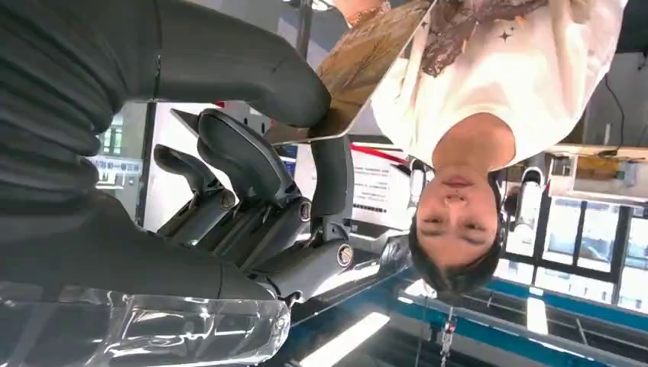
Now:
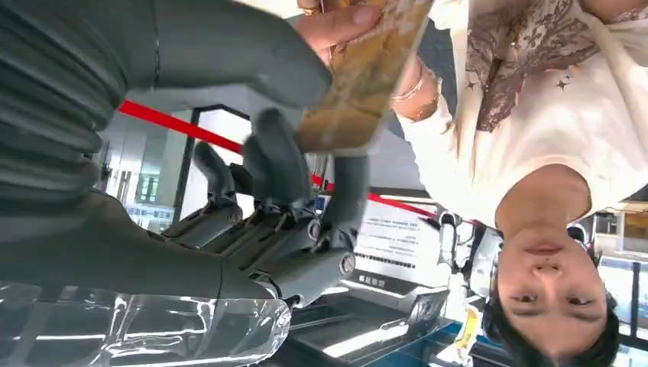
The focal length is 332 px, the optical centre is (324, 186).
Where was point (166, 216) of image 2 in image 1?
[134, 168]
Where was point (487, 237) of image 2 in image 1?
hidden
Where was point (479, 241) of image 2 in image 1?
hidden
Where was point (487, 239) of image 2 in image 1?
hidden
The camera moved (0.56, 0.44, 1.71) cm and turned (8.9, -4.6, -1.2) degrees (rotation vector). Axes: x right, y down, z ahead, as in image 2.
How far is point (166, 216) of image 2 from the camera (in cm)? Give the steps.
Match in image 1: (134, 168)
Lens distortion: small
With the camera's turn undone = (134, 168) rotated by (-8.9, 4.6, 1.2) degrees = (167, 216)
Shift in x = 167 - 166 = 1 px, too small to triangulate
Estimated depth ≈ 365.9 cm
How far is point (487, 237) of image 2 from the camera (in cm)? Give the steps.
Match in image 1: hidden, so can't triangulate
Estimated depth ≈ 171.4 cm
